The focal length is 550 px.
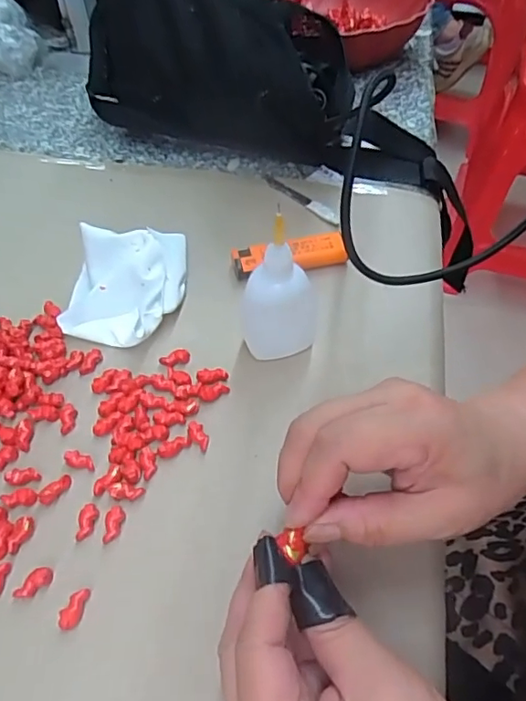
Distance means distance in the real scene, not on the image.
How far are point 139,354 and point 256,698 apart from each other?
218mm

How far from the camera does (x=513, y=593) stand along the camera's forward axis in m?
0.356

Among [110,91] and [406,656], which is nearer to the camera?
[406,656]

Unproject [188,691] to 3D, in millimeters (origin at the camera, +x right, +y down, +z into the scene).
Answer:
(-31, 143, 228)

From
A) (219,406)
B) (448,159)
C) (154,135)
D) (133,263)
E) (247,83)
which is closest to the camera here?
(219,406)

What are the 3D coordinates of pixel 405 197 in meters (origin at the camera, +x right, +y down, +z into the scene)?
(0.116, -0.124, 0.441)

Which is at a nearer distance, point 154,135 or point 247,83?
point 247,83

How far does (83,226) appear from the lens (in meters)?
0.369

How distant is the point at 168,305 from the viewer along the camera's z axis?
0.349 metres

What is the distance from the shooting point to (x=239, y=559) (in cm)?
26.3

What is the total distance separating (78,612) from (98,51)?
1.429 feet

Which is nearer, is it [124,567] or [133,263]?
[124,567]

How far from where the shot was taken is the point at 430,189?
443 mm

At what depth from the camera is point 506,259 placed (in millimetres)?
1265

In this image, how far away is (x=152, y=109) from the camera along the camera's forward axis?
481 millimetres

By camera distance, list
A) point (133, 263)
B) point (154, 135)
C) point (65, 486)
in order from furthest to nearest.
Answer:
point (154, 135) > point (133, 263) > point (65, 486)

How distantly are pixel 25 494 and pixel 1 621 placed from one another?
0.060 metres

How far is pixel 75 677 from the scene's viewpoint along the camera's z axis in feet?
0.770

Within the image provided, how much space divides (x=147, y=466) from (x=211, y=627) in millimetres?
88

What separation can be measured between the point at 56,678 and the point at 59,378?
0.538 ft

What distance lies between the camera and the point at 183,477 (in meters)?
0.295

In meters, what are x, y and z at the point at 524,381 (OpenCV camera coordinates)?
(0.140, 0.016, 0.293)

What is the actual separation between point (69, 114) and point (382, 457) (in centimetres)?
48.5
